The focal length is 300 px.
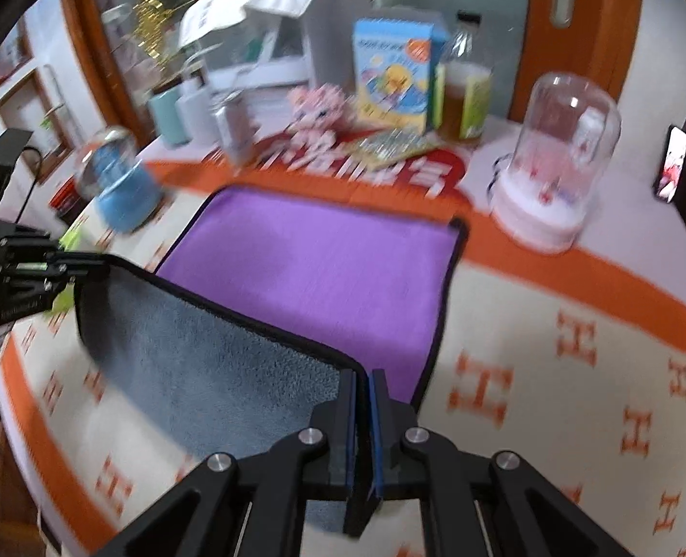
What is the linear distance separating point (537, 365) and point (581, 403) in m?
0.056

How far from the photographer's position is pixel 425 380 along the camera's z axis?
0.197m

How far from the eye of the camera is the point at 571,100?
0.497 ft

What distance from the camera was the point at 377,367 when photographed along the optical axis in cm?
20.7

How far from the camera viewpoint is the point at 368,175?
1.120ft

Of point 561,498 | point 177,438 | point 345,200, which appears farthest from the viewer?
point 345,200

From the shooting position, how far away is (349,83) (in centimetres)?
47.8

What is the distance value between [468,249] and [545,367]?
0.130m

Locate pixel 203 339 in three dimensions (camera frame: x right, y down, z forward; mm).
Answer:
(-86, 36, 164)

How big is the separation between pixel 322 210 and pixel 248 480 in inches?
10.65

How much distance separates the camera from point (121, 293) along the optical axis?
0.198 meters

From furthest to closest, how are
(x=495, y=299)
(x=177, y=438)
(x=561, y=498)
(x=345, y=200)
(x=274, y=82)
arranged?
(x=274, y=82), (x=345, y=200), (x=495, y=299), (x=177, y=438), (x=561, y=498)

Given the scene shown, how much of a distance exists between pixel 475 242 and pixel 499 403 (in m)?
0.155

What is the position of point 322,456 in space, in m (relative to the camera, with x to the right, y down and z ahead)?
(-0.006, 0.049, 0.071)

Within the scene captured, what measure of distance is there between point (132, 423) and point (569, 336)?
404 millimetres

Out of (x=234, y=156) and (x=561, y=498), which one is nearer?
(x=561, y=498)

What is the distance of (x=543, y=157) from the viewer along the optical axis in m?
0.206

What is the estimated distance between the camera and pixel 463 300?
9.19 inches

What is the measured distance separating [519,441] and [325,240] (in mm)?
241

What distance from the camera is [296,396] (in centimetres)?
13.5

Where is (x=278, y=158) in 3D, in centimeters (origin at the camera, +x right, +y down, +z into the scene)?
(-9.2, -17.2, 38.9)

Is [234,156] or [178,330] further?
[234,156]
